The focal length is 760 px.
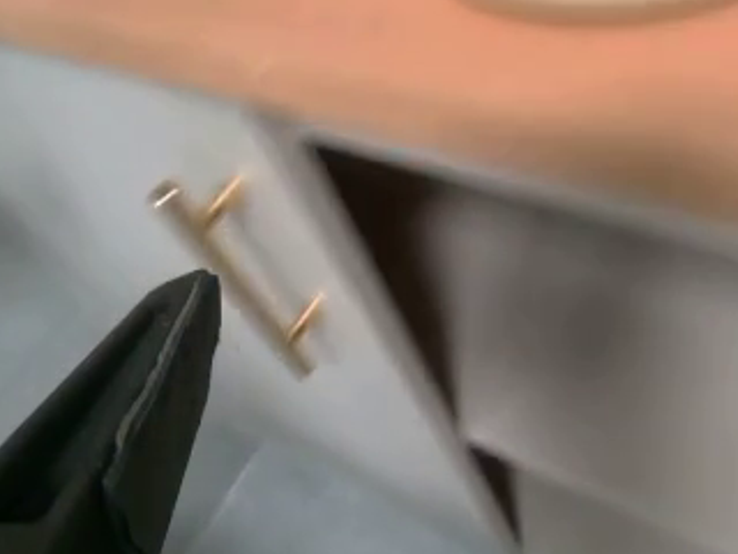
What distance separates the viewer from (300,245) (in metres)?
0.35

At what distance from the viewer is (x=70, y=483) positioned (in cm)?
8.5

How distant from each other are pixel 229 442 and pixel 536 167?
0.90 m

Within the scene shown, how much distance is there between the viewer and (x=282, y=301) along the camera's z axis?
407 mm

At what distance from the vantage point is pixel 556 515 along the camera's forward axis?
2.378 ft

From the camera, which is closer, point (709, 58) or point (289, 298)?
point (709, 58)

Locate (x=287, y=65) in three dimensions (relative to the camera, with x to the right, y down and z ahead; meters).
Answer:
(-0.022, -0.059, 0.218)

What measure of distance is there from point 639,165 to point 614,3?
0.05 metres

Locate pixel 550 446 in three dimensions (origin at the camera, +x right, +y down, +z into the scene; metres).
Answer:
(0.126, 0.117, 0.508)

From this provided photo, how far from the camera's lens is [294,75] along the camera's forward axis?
0.22 m

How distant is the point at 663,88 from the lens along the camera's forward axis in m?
0.17

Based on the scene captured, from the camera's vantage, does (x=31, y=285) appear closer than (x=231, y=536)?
Yes

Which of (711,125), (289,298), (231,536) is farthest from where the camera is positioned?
(231,536)

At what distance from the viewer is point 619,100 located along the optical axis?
175 millimetres

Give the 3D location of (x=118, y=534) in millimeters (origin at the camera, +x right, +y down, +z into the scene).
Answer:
(-29, 30, 90)

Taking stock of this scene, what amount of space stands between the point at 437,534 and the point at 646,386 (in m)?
0.48

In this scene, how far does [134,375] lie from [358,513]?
0.91m

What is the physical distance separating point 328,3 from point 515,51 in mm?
65

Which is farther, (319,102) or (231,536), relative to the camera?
(231,536)

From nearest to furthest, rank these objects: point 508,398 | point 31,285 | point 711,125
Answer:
point 711,125 < point 508,398 < point 31,285

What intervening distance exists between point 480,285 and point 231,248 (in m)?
0.28

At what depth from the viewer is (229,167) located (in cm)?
31.2

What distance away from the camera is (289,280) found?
1.259ft
